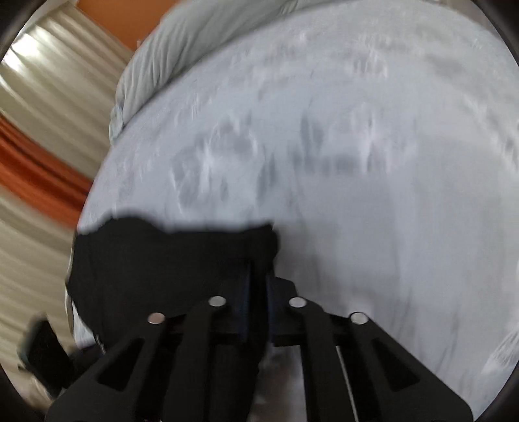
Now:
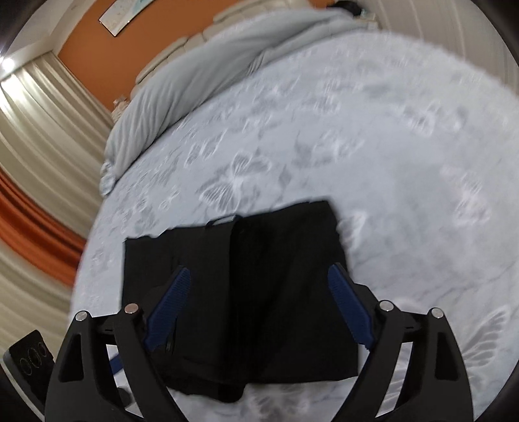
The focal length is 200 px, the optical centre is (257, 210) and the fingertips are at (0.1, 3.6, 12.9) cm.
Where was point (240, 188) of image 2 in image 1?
[208, 174]
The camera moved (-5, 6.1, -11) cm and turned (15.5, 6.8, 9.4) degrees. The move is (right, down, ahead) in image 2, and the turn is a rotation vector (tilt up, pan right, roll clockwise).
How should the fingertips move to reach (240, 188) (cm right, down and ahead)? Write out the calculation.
In image 1: (208, 174)
Lens distortion: small
Without the rotation = (208, 174) rotated by (-15.5, -6.8, -9.4) degrees = (181, 239)
Shift in x = 181 - 240 = -59 px
Pixels from centre = 181 - 257 = -76 px
Depth = (focal length · move right - pixels from centre · move ahead) / shift = (200 · (-5) - (-76) · (-11)) / (-59) = (-1000 - 836) / (-59) = -1836 / (-59) = 31.1 cm
Right of the camera = (x - centre x) · depth / focal length = (240 - 257) · 31.1 / 200 = -2.6 cm
Down from the camera = (y - centre y) · depth / focal length = (188 - 210) · 31.1 / 200 = -3.4 cm
Offset = (right, down, depth) - fingertips = (-2.6, -3.4, 31.1) - (0.1, 3.6, 12.9) = (-2.7, -7.0, 18.2) cm
Between the fingers? no
